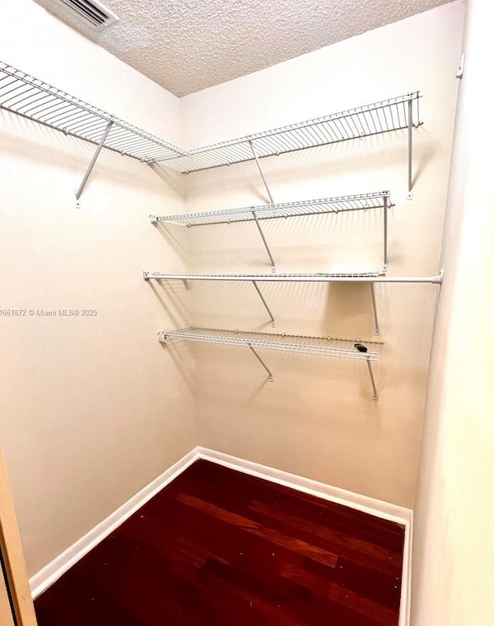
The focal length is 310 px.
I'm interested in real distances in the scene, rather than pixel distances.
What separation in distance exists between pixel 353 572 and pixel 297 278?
53.7 inches

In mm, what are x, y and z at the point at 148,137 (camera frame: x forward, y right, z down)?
(1407, -447, -799)

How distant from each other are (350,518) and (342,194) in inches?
68.5

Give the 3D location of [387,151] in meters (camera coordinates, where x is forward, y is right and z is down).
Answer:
(1.44, 0.66, -0.76)

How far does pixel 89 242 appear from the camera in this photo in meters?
1.48

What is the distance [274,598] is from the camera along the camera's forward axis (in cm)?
130

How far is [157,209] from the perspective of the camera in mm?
1833

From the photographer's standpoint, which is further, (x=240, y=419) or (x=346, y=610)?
(x=240, y=419)

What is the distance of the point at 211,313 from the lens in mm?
2043

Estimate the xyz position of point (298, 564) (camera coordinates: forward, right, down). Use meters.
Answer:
(1.43, 0.24, 1.17)

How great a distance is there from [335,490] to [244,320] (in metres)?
1.13

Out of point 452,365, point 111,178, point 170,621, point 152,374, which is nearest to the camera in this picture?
point 452,365

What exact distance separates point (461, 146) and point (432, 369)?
785mm

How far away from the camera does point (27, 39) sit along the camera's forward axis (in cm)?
122

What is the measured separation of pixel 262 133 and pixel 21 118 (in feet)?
3.22

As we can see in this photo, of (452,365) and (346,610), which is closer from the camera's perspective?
(452,365)

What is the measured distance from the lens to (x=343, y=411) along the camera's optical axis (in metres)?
1.70

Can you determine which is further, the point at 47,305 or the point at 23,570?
the point at 47,305

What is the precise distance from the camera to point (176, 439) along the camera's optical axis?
207 cm

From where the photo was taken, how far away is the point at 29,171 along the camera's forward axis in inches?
49.6

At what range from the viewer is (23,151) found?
1242 millimetres

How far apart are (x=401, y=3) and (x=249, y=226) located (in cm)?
114

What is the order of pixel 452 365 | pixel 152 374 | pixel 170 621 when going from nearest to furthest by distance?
1. pixel 452 365
2. pixel 170 621
3. pixel 152 374
